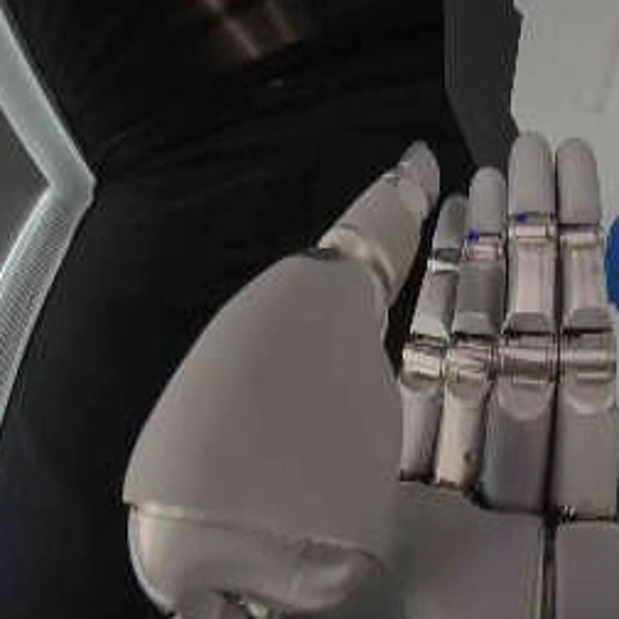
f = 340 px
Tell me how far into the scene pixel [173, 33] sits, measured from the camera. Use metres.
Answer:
about 1.003 metres
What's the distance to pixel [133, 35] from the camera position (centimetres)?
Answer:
about 101.1 centimetres
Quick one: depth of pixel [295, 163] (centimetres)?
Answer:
about 107.4 centimetres
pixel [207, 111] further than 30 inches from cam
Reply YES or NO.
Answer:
YES
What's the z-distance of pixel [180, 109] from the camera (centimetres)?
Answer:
about 123.0 centimetres
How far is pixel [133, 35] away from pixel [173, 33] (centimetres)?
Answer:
about 17.1 centimetres
